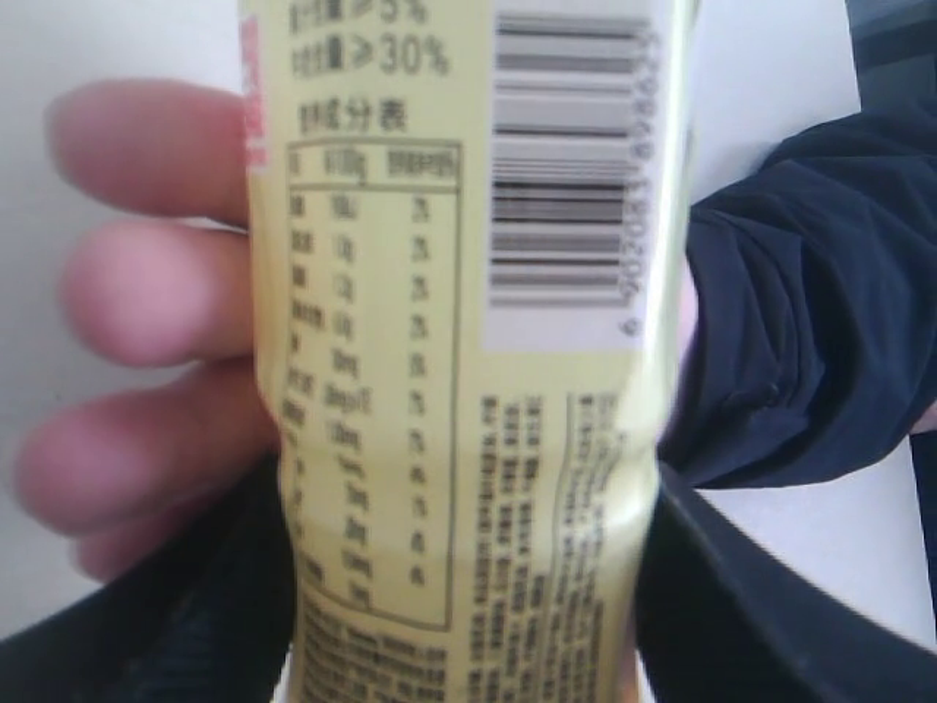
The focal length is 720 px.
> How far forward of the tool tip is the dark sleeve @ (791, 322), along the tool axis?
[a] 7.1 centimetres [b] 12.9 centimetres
[b]
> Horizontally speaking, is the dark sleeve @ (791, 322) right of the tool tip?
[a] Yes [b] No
[a]
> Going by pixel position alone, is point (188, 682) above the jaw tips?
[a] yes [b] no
[b]
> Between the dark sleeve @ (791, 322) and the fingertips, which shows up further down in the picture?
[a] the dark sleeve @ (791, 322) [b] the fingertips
[b]
